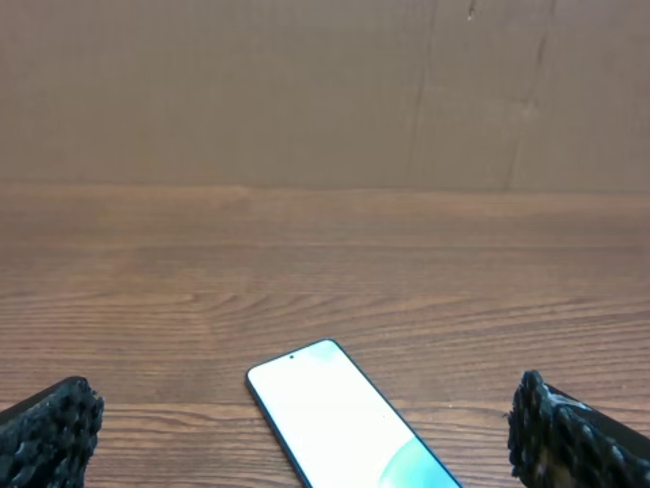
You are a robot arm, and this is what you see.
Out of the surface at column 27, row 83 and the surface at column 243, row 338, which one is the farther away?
surface at column 27, row 83
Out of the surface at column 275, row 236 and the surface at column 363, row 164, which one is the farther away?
surface at column 363, row 164
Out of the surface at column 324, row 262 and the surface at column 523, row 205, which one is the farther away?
surface at column 523, row 205
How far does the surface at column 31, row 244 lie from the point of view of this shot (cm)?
45.6
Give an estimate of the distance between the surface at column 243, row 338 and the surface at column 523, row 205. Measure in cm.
43.4
